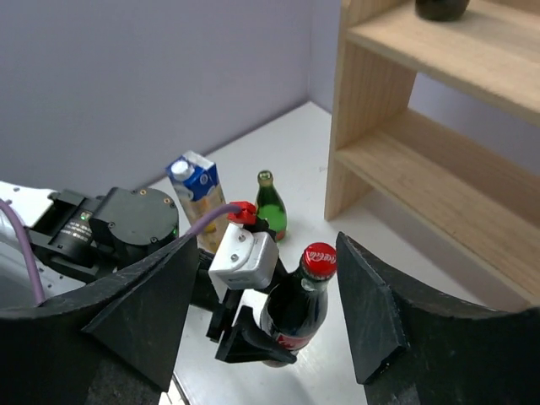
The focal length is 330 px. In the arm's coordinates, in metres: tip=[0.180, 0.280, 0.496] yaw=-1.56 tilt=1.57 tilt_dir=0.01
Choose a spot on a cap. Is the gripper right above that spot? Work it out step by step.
Cap: at (319, 260)
Where the gripper would land: (291, 379)
Offset right in the image ≈ 0.028 m
Offset up in the image ≈ 0.037 m
Image right, in the arm's axes = (cos(yaw), sin(yaw)) = (cos(-1.56), sin(-1.56)) = (0.011, -1.000)
Image up, in the arm's axes = (-sin(yaw), cos(yaw)) = (1.000, 0.011)
Move = offset right × image right + offset up × image up = 0.028 × (0.011, -1.000) + 0.037 × (1.000, 0.011) = (0.037, -0.028) m
Target = tip + move = (0.180, 0.280) + (0.037, -0.028) = (0.217, 0.252) m
Length of the move = √(0.037² + (-0.028)²) = 0.046 m
Lined up (within 0.02 m)? 0.046 ≥ 0.02, so no
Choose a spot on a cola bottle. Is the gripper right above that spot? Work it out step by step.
Cola bottle: at (295, 312)
Where the gripper would land: (291, 379)
Offset right in the image ≈ 0.009 m
Offset up in the image ≈ 0.034 m
Image right, in the arm's axes = (cos(yaw), sin(yaw)) = (cos(-1.56), sin(-1.56)) = (0.011, -1.000)
Image up, in the arm's axes = (-sin(yaw), cos(yaw)) = (1.000, 0.011)
Move = offset right × image right + offset up × image up = 0.009 × (0.011, -1.000) + 0.034 × (1.000, 0.011) = (0.034, -0.009) m
Target = tip + move = (0.180, 0.280) + (0.034, -0.009) = (0.214, 0.271) m
Length of the move = √(0.034² + (-0.009)²) = 0.035 m
Lined up (within 0.02 m)? 0.035 ≥ 0.02, so no
